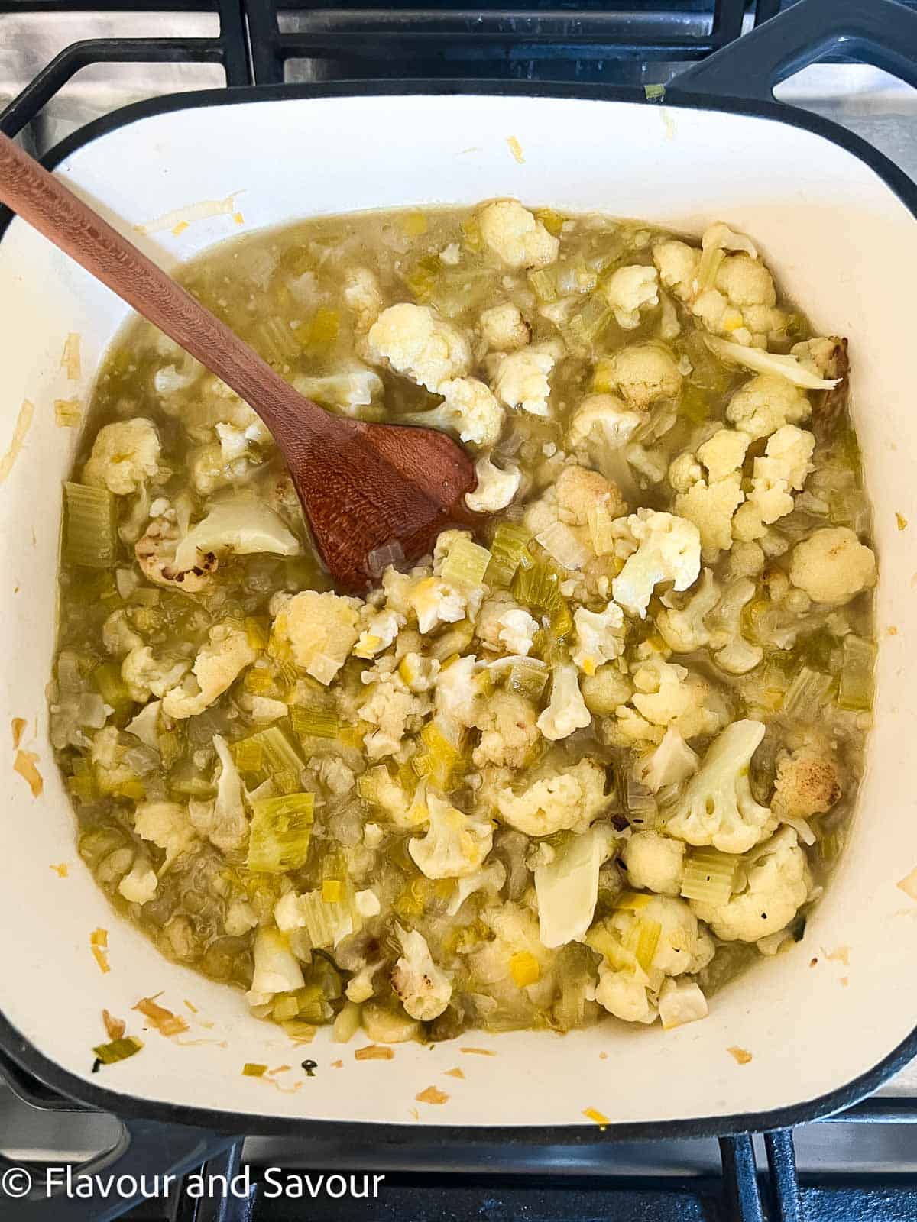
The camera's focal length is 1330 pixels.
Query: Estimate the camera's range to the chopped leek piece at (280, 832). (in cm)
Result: about 38.4 cm
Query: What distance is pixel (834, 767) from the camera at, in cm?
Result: about 38.8 cm
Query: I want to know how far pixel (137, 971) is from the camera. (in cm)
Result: about 39.0 cm
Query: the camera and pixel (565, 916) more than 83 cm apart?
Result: no
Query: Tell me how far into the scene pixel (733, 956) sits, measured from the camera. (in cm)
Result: about 39.2 cm
